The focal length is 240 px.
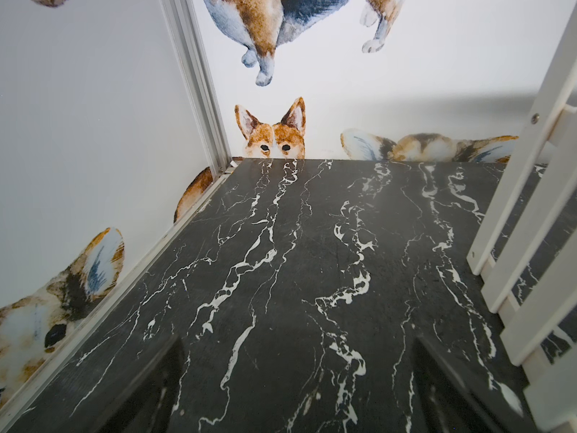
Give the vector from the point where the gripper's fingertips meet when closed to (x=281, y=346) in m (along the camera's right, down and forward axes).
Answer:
(-0.010, 0.054, 0.110)

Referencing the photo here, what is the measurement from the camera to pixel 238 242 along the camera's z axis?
0.313 meters

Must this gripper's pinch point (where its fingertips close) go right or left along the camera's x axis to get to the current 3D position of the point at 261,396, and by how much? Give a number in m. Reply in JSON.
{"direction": "left", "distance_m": 0.024}

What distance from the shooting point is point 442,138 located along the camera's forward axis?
40.4 centimetres

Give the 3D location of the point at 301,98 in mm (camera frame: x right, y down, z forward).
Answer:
(25, -200, 435)

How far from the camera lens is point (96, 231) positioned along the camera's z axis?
312 millimetres

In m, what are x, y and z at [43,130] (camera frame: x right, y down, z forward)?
(-0.247, -0.081, 0.253)

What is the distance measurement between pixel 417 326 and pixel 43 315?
1.227 ft

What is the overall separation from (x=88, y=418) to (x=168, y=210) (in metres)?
0.398

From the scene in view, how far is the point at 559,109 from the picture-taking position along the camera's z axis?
0.142m

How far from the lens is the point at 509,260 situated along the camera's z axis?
0.586 ft

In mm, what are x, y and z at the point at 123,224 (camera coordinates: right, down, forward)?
(-229, 10, 347)

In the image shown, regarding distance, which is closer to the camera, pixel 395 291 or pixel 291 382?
pixel 291 382

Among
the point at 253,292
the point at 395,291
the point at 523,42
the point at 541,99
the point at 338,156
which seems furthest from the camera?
the point at 338,156

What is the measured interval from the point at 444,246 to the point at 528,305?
11.0 cm

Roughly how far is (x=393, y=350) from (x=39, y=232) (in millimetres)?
355

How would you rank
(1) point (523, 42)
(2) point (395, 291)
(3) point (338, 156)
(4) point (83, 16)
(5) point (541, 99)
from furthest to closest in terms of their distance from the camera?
1. (3) point (338, 156)
2. (1) point (523, 42)
3. (4) point (83, 16)
4. (2) point (395, 291)
5. (5) point (541, 99)

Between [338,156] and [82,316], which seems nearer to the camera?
[82,316]

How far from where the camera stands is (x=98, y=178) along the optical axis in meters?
0.310

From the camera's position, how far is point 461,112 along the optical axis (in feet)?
1.226

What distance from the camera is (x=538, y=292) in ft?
0.492

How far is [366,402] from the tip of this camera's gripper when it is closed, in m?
0.114

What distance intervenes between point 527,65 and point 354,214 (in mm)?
312

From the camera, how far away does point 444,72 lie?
35.1 centimetres

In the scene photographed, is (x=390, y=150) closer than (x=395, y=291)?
No

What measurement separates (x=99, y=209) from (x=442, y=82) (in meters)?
0.510

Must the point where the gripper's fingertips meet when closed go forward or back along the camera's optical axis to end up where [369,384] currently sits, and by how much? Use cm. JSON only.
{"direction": "forward", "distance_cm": 8.0}
